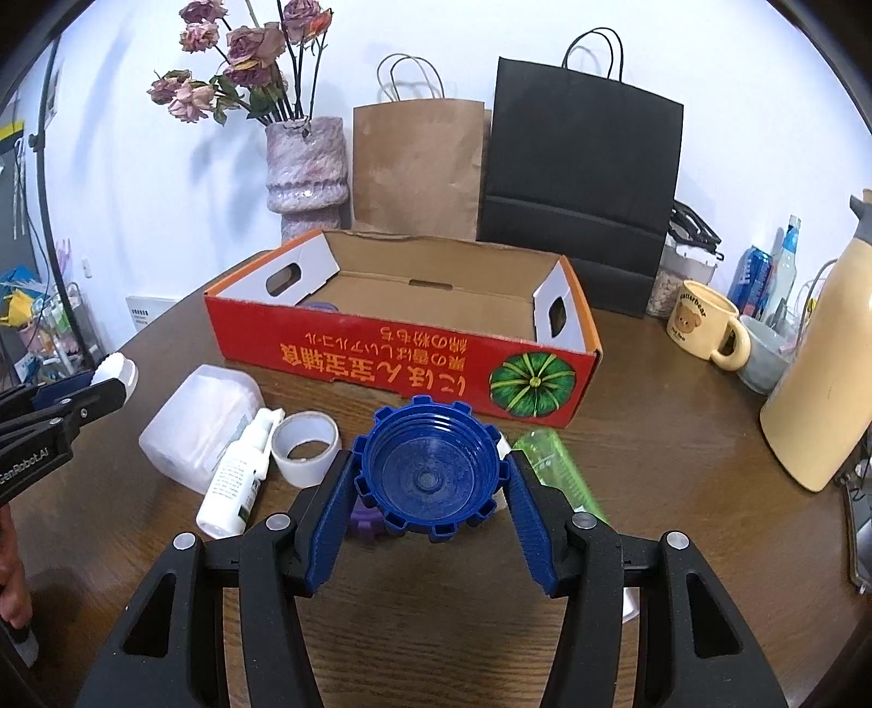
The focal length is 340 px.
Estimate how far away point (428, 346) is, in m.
0.220
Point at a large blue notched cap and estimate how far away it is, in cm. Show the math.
Pixel: (431, 468)
Opposite edges: (359, 493), (496, 444)
Apparent size = sqrt((496 - 359)^2 + (493 - 444)^2) = 145 px
Real size ≈ 5.0 cm
Depth = focal length * real size / apparent size = 340 * 5.0 / 145 = 11.7 cm
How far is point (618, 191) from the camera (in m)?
0.328
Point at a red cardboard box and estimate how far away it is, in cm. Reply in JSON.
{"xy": [513, 300], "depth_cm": 40.7}
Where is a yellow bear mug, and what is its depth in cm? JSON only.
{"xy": [703, 318], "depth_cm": 31.3}
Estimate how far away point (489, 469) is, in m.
0.109
